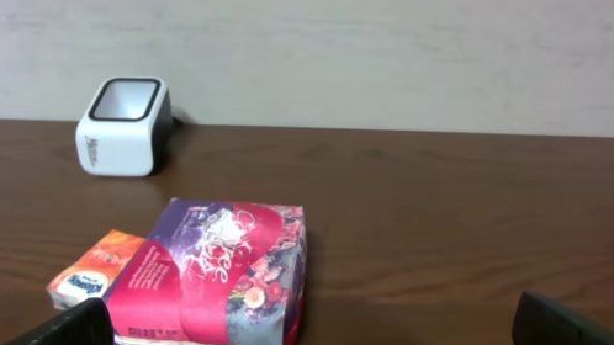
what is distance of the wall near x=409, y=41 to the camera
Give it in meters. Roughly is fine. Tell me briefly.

The depth is 0.54 m.

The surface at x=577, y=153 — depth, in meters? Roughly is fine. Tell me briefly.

I'd estimate 0.54 m.

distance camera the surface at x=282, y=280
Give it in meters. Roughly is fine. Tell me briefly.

Looks like 0.25 m.

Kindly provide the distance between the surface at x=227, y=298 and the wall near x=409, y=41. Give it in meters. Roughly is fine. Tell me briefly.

Somewhere around 0.43 m.

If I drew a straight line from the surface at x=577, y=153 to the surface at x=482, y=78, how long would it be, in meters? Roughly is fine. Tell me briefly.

Just about 0.16 m.

